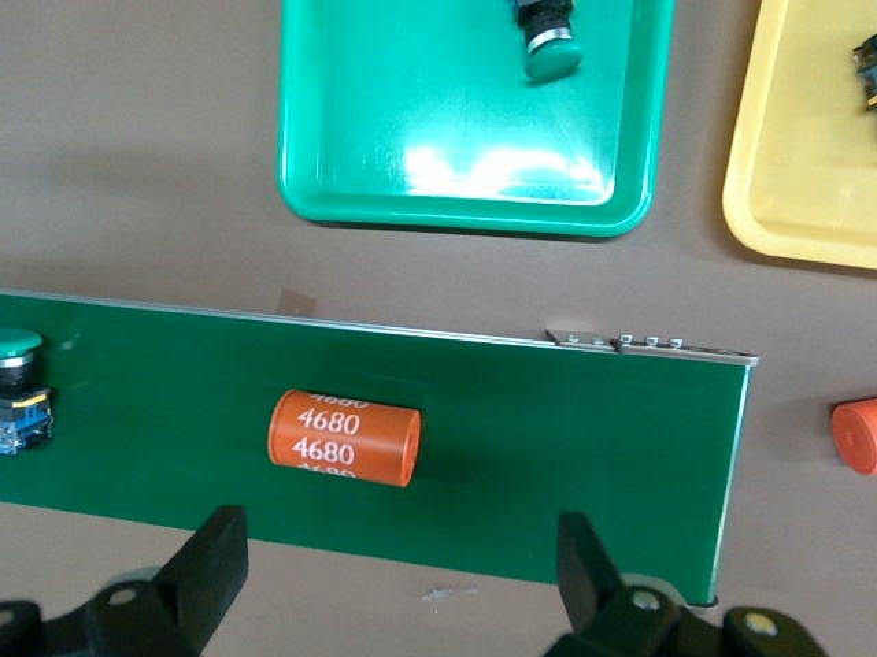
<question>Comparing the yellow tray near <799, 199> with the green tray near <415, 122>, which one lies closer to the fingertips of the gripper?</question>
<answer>The green tray.</answer>
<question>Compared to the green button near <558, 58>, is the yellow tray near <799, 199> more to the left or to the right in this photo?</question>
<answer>Right.</answer>
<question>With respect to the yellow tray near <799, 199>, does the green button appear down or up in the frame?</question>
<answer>Up.</answer>
